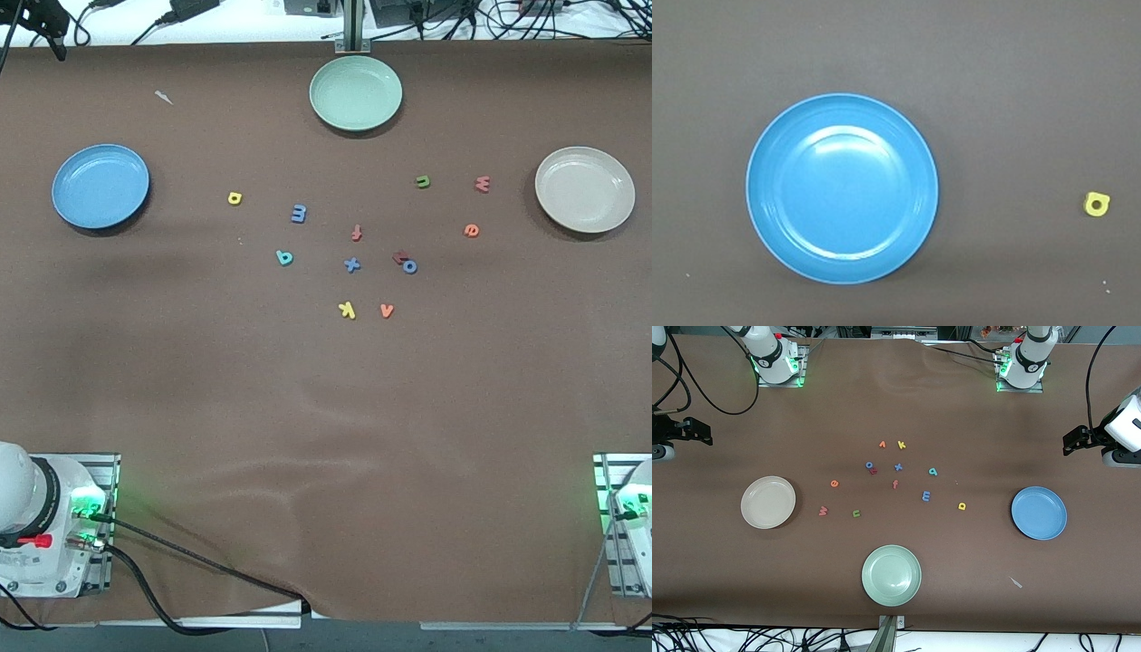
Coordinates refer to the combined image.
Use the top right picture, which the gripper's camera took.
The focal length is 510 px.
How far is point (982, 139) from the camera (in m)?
0.541
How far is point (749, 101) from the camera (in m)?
0.532
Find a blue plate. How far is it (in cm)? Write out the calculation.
Position in the image: (842, 189)
Edges: (745, 188), (938, 188)
Span in the image = 938 - 745 = 193 px
True span ≈ 19.8 cm
Distance = focal length * true span / span in the image = 510 * 19.8 / 193 = 52.3 cm
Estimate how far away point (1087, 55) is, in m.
0.530
